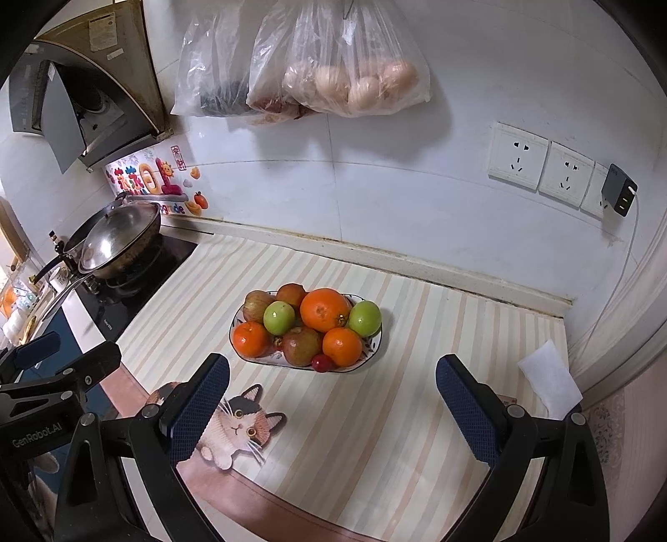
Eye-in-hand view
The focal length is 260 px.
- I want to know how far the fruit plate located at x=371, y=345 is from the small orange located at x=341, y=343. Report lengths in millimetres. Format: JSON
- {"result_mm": 66}
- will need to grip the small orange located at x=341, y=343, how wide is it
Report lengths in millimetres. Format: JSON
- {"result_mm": 63}
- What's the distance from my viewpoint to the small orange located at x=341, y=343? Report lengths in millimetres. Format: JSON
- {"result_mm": 378}
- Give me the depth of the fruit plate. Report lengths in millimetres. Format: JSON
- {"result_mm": 416}
